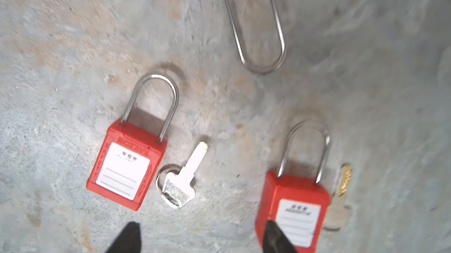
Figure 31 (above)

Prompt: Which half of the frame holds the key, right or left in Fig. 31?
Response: right

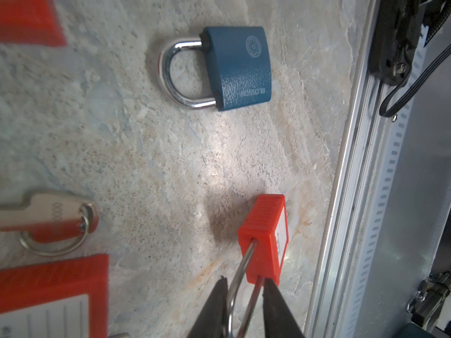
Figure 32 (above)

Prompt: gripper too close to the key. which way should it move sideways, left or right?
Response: right

